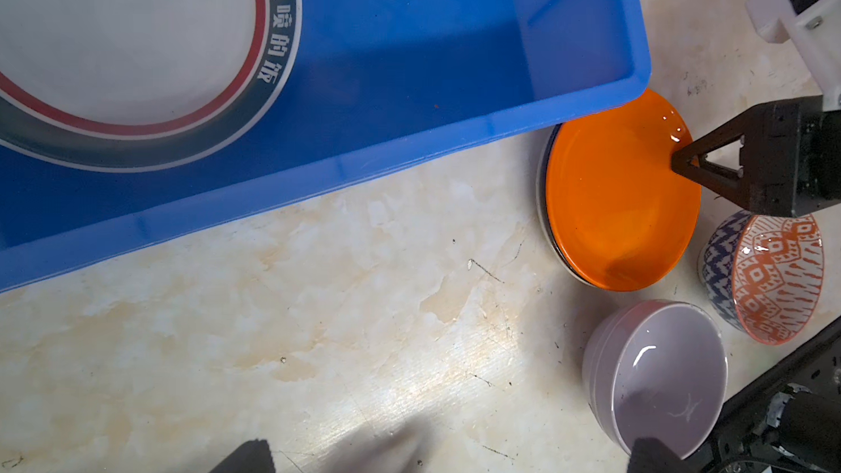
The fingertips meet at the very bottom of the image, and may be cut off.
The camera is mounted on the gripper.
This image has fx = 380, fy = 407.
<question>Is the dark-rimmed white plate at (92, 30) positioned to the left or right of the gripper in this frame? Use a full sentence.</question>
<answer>Horizontally, the dark-rimmed white plate at (92, 30) is offset from the gripper to the left.</answer>
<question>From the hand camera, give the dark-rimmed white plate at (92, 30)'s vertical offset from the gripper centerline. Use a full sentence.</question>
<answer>Measured in the wrist cam image, the dark-rimmed white plate at (92, 30)'s vertical distance from the end effector's aim line is 9.5 cm up.</answer>
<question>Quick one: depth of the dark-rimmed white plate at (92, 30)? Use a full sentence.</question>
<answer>The dark-rimmed white plate at (92, 30) lies at roughly 20.3 cm from the camera.</answer>
